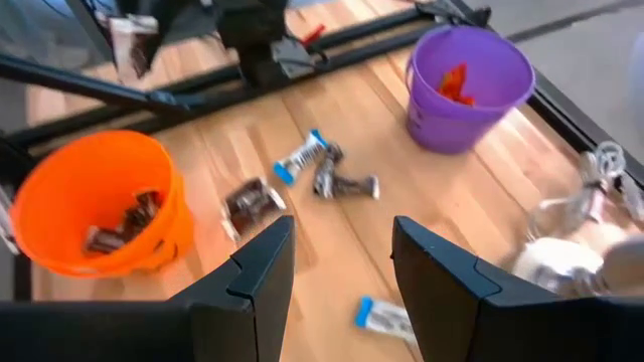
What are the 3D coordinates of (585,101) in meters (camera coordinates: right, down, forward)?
(1.384, -0.406, 1.691)

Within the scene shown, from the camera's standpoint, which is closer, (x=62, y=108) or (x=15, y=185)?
(x=15, y=185)

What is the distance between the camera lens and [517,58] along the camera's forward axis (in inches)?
16.08

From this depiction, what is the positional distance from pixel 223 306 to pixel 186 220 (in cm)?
35.2

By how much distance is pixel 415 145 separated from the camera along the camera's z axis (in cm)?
47.7

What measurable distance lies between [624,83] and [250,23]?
2225 millimetres

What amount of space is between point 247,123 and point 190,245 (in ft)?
0.653

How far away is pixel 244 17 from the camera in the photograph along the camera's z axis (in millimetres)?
402

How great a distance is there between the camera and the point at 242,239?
408 mm

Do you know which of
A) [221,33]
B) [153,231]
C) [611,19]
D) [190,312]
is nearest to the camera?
[190,312]

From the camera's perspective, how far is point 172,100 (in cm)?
45.9

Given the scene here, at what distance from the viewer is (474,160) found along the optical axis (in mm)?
464

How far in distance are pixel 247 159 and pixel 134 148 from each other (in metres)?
0.149

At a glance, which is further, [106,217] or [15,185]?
[15,185]

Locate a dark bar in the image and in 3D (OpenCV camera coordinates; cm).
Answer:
[321, 166], at (0.2, -1.7, 44.0)

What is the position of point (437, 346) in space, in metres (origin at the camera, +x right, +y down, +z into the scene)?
(0.027, 0.039, 0.075)

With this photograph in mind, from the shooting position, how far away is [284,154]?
472 mm

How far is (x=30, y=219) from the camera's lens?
30.8 centimetres
